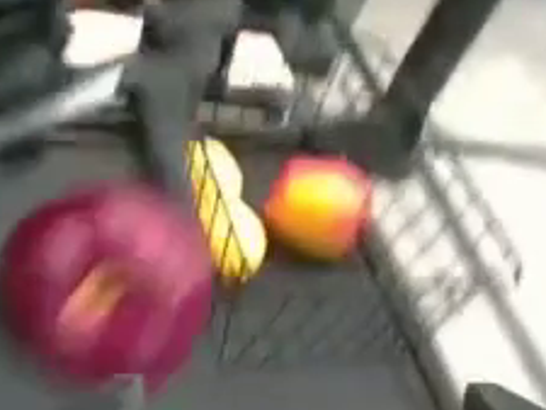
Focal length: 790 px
The range from the camera to pixel (348, 151) is 777 millimeters.
The range from the camera to pixel (224, 360) is 559 millimeters.
The range from the camera to pixel (270, 292) is 624 millimeters.
The range from the camera to pixel (539, 275) is 2314 millimeters.
The range from the camera to pixel (83, 88) is 292 millimeters.
The range from the camera to pixel (544, 377) is 2012 millimeters.
The distance separating pixel (270, 292) and pixel (224, 360) is roughly 84 millimeters.
Pixel (35, 35) lies at roughly 278 millimeters from the camera.
